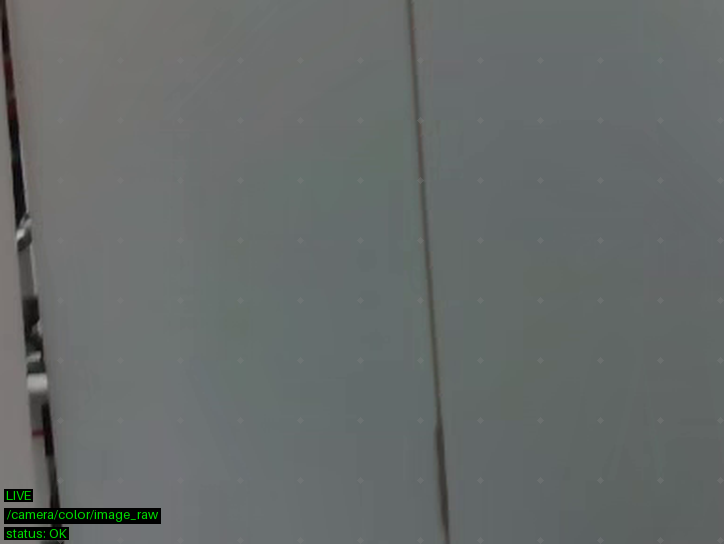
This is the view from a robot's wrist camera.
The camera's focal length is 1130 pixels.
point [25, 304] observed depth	800 mm
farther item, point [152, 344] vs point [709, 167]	Point [152, 344]
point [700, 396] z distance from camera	397 mm
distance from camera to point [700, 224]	393 mm
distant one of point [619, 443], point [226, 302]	Point [226, 302]
